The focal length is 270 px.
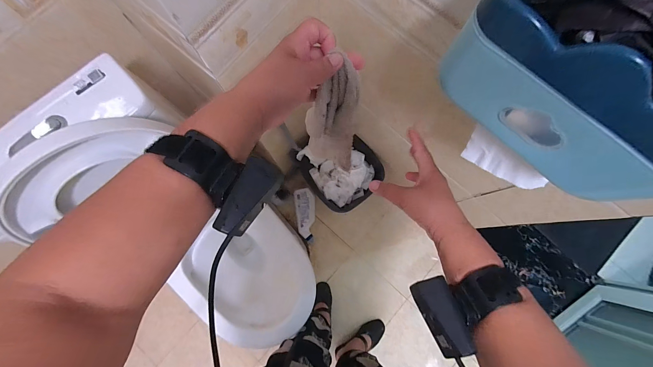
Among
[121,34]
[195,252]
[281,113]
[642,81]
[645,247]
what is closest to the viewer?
[642,81]

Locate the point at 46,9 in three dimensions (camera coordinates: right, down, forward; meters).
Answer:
(-0.490, -0.305, 0.481)

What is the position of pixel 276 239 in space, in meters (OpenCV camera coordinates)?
(-0.158, 0.178, 0.873)

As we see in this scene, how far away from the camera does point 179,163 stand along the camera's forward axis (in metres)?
0.21

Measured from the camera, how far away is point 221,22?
395 mm

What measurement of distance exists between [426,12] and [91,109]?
1.974 feet

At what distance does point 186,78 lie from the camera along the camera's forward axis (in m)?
0.81

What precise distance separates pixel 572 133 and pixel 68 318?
1.237 feet

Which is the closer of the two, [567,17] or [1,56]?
[567,17]

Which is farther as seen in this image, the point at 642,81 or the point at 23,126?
the point at 23,126

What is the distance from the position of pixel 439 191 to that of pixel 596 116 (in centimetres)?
14.9

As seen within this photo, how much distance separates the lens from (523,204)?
59.6 centimetres

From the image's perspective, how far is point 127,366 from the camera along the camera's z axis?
1.14m

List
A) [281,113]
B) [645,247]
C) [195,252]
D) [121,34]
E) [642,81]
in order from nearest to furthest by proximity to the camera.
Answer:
[642,81], [281,113], [121,34], [195,252], [645,247]

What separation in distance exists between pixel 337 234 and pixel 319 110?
93.1cm

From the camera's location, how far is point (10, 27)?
0.46 meters

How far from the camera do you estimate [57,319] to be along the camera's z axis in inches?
6.12

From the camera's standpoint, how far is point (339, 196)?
3.399 feet

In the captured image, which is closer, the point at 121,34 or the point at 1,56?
the point at 1,56

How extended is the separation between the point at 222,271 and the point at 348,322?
1.997ft

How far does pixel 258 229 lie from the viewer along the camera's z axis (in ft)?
3.06

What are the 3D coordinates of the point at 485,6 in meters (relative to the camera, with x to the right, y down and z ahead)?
(0.120, -0.134, 0.208)

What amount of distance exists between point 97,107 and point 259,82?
1.476 feet
